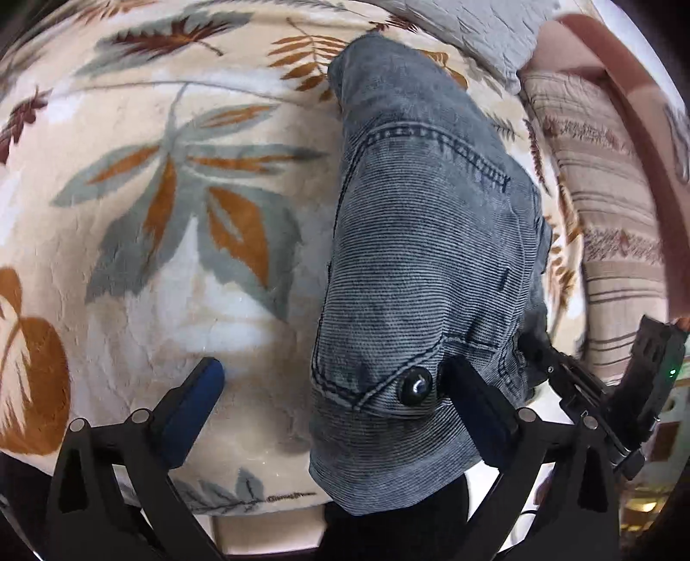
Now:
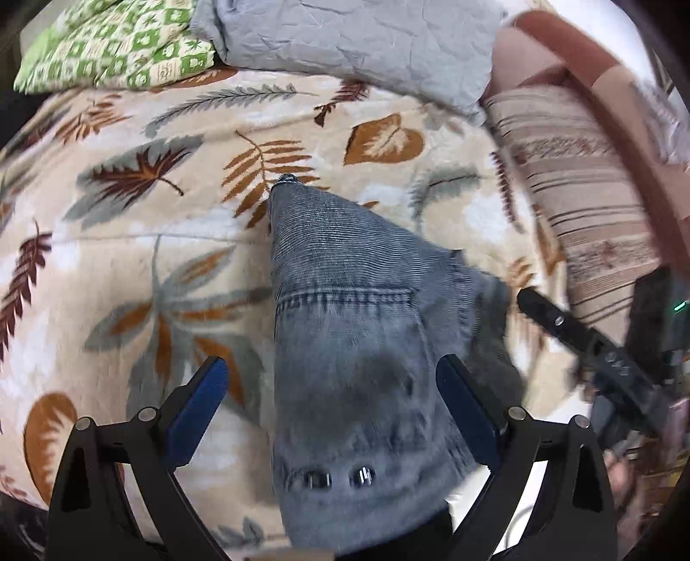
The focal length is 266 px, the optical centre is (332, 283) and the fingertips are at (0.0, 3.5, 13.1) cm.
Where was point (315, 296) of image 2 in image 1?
[430, 132]
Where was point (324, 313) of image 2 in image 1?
[441, 154]
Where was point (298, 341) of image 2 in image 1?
[409, 175]
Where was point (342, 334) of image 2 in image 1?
[457, 186]
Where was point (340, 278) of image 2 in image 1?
[452, 128]
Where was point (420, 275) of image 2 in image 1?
[508, 168]
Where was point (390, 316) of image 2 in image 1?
[490, 193]
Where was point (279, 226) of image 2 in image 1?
[369, 65]
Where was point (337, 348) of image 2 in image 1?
[453, 199]
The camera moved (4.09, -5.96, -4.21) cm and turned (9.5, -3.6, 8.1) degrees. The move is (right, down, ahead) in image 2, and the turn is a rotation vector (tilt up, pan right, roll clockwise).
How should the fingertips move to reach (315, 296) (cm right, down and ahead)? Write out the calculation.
Match in image 1: (430, 132)
Lens distortion: too large to triangulate
Depth by eye ~ 14.2 cm
Right of the camera = (x - centre x) * depth / focal length = (315 - 332) * 14.2 / 266 = -0.9 cm
Down from the camera = (y - centre y) * depth / focal length = (296 - 283) * 14.2 / 266 = 0.7 cm
Offset = (right, down, depth) - fingertips = (-0.9, 0.7, 14.2) - (0.0, 3.5, 13.1) = (-0.9, -2.8, 1.1) cm
Is that point where the fingertips would close? no
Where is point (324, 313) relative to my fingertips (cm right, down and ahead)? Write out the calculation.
Match in image 1: (441, 154)
Lens distortion: too large to triangulate
Depth by eye ~ 14.0 cm
Right of the camera = (x - centre x) * depth / focal length = (324 - 332) * 14.0 / 266 = -0.4 cm
Down from the camera = (y - centre y) * depth / focal length = (313 - 283) * 14.0 / 266 = 1.6 cm
Offset = (right, down, depth) - fingertips = (-0.4, 1.6, 14.0) - (0.0, 3.5, 13.1) = (-0.4, -1.9, 0.9) cm
Is that point where the fingertips would close? maybe
